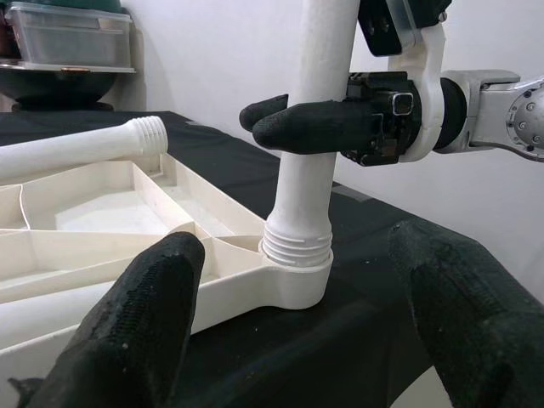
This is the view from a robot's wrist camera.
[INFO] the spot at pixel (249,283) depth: 0.254 m.
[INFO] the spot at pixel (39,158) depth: 0.403 m.
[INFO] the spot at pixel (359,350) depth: 0.272 m.
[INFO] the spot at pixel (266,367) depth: 0.232 m.
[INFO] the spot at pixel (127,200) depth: 0.443 m.
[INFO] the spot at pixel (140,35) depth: 1.068 m.
